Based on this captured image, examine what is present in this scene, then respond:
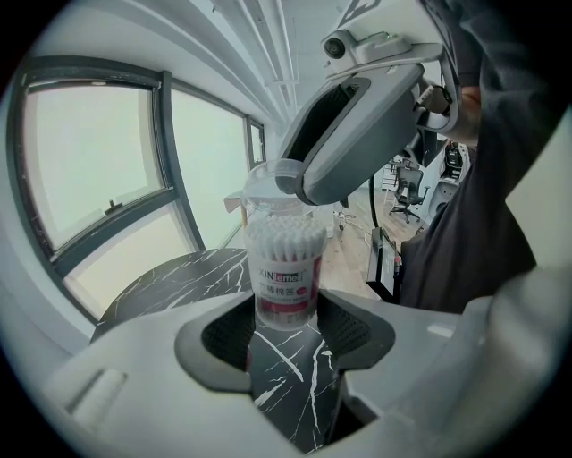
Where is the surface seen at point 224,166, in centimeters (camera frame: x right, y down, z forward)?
(-76.1, -73.1, 152.1)

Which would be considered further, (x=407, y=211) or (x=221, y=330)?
(x=407, y=211)

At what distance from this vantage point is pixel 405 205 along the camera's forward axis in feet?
7.01

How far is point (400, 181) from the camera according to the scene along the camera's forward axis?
211.6cm

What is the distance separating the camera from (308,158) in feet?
0.21

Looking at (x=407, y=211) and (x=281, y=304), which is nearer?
(x=281, y=304)

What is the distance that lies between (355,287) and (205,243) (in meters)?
1.50

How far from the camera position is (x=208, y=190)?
1.26 m

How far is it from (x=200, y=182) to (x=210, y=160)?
29.7cm

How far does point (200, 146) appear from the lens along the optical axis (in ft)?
3.46

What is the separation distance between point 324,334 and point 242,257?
17.16 inches

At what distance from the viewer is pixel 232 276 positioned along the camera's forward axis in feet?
1.31

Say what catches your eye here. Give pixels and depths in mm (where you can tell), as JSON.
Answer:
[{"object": "clear lid", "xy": [268, 183]}, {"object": "swabs", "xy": [284, 237], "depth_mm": 76}, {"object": "cotton swab container", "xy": [287, 269], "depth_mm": 78}]

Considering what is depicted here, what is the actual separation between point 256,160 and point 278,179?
2.92m

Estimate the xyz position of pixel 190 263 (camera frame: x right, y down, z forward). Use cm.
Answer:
(-36.2, 14.5, 44.3)

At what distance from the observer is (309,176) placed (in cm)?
6.1

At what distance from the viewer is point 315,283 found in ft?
0.29

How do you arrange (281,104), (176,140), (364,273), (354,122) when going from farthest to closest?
(281,104)
(364,273)
(176,140)
(354,122)
